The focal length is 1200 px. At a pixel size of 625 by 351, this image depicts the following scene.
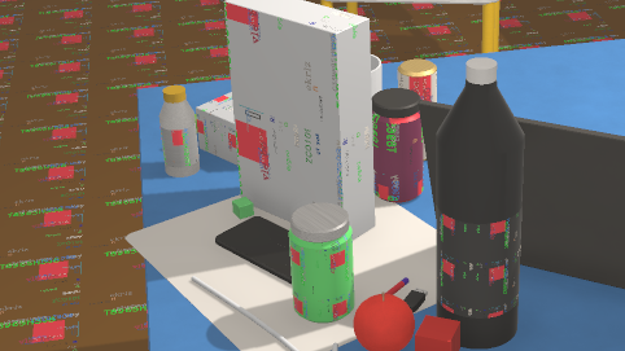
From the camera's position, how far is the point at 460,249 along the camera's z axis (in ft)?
4.026

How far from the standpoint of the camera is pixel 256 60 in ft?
4.760

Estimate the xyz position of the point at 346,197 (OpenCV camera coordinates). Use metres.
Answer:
(0.041, 0.026, 1.446)

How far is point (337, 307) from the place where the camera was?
132.2 centimetres

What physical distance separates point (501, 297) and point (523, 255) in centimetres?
16.2

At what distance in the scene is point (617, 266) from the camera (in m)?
1.342

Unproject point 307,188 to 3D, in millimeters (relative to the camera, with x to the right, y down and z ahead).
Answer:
(-6, 16, 1478)

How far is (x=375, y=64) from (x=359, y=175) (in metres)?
0.376

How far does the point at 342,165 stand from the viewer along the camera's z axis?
1.421 metres

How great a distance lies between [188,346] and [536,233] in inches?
16.14

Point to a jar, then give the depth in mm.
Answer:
(322, 262), 1289 mm

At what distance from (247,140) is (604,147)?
0.483m

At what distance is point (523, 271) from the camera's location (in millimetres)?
1406

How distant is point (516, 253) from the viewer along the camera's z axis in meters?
1.245

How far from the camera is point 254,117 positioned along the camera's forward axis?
1495 mm

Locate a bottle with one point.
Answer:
(178, 134)
